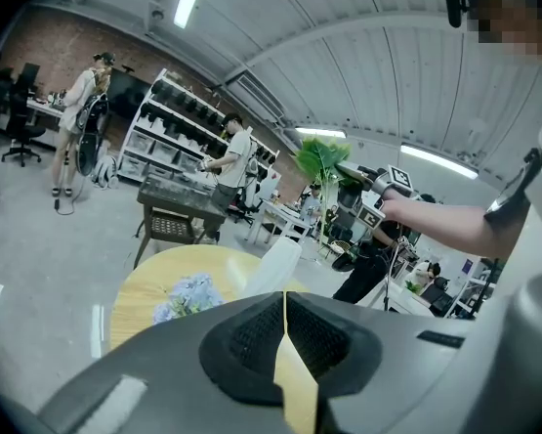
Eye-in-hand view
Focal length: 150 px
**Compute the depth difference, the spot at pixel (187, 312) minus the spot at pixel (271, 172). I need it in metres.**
-3.59

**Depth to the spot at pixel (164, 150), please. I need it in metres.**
2.20

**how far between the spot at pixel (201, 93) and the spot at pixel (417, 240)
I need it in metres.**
7.42

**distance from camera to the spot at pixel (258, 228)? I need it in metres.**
2.56

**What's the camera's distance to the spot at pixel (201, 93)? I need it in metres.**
2.24

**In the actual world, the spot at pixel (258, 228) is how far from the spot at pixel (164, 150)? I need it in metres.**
2.18

